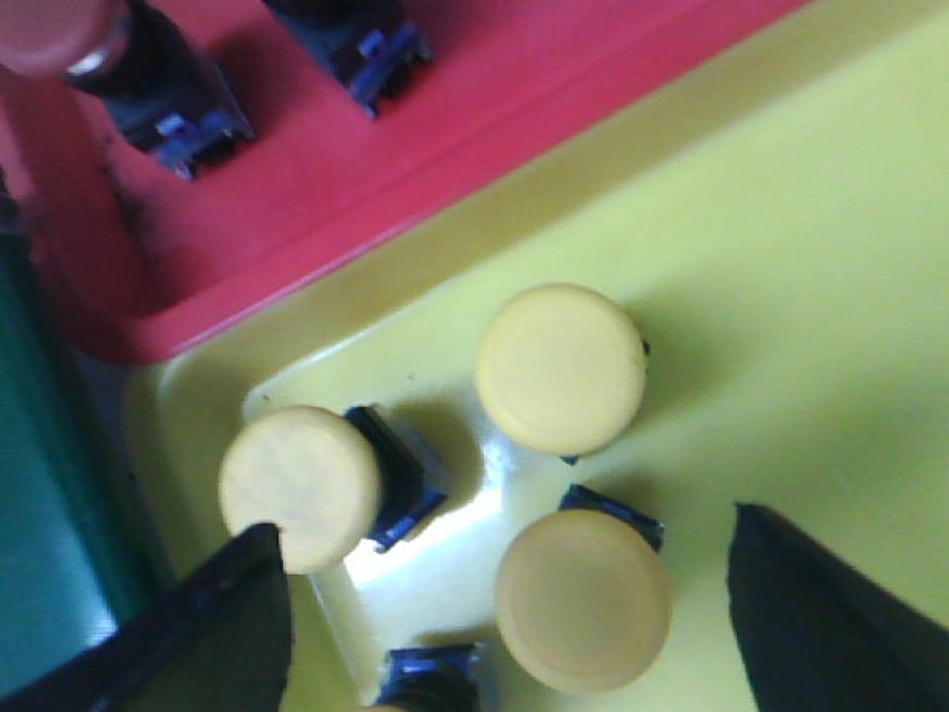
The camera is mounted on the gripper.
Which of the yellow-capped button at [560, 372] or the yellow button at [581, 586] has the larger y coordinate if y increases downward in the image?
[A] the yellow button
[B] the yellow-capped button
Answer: A
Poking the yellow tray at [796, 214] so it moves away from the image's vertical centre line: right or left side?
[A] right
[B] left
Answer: B
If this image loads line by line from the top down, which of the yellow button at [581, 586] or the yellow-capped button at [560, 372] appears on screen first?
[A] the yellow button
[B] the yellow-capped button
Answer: B
